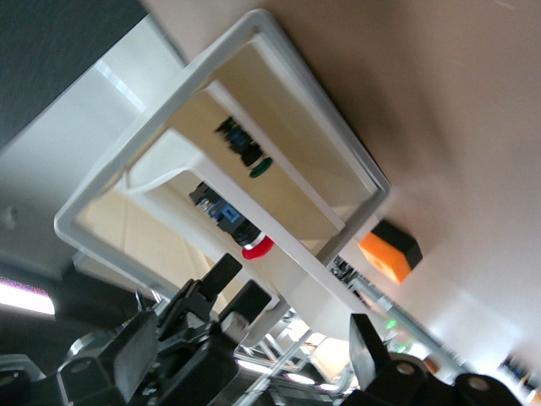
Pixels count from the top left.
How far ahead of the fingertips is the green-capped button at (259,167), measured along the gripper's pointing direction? 25.4 centimeters
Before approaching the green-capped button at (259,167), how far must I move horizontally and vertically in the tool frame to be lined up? 0.7 centimeters left and 8.9 centimeters up
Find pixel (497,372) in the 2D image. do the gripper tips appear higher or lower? higher
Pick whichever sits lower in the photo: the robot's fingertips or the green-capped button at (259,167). the robot's fingertips
